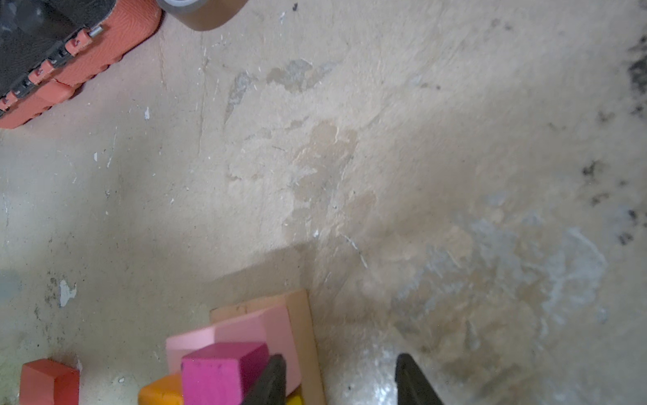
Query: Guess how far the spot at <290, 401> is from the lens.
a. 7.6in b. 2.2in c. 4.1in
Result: c. 4.1in
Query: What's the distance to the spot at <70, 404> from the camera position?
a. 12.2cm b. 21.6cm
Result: b. 21.6cm
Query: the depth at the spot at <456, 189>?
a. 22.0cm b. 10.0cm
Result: b. 10.0cm
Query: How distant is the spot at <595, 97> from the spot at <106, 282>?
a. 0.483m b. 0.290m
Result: b. 0.290m
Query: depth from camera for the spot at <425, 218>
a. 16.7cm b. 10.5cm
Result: b. 10.5cm
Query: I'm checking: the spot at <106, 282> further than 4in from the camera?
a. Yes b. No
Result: a. Yes
